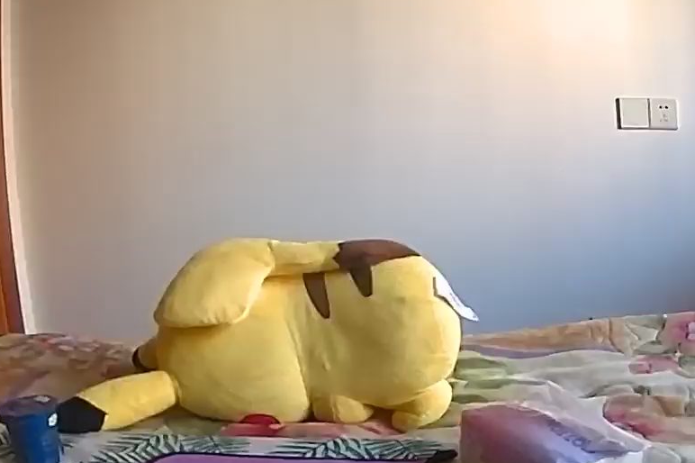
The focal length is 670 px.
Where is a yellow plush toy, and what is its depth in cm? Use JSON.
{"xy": [342, 331], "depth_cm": 78.6}
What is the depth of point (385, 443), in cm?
68.0
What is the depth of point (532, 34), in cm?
161.7
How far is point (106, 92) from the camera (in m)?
1.811
